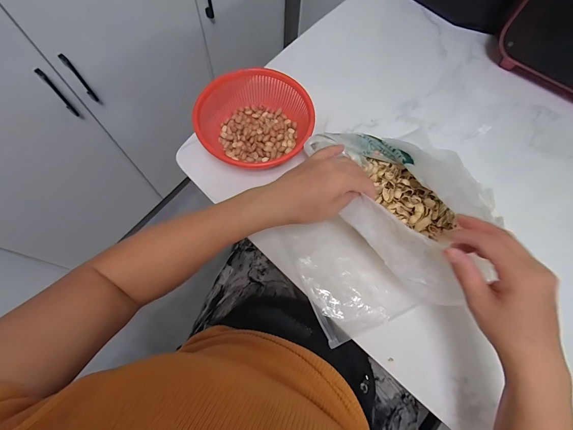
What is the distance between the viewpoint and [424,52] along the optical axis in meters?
0.59

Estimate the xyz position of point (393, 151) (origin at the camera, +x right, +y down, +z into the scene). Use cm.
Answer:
(15.8, -9.4, 43.4)

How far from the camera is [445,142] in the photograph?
521 mm

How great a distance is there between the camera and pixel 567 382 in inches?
9.89

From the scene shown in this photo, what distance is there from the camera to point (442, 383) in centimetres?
37.1

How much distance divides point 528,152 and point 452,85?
0.18 m

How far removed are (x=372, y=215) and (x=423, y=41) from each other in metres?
0.47

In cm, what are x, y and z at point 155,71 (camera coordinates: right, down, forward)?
(-34.3, -37.7, 77.1)

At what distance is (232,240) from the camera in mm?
309

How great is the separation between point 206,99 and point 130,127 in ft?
1.61

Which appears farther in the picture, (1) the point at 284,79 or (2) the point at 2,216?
(2) the point at 2,216

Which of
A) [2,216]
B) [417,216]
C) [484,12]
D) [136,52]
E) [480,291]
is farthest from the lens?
[2,216]

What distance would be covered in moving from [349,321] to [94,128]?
0.79 meters

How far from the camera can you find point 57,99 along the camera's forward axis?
2.118ft

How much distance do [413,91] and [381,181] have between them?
0.23 meters

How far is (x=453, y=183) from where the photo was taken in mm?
373

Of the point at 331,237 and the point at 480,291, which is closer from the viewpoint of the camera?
the point at 480,291

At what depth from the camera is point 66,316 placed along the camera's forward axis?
0.24 metres

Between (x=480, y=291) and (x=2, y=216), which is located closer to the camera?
(x=480, y=291)

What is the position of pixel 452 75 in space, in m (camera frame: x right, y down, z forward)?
(0.319, -0.268, 0.564)

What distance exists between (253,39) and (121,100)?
509 millimetres

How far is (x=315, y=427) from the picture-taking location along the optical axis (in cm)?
25.0

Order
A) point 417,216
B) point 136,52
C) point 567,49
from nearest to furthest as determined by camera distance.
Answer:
point 417,216, point 567,49, point 136,52
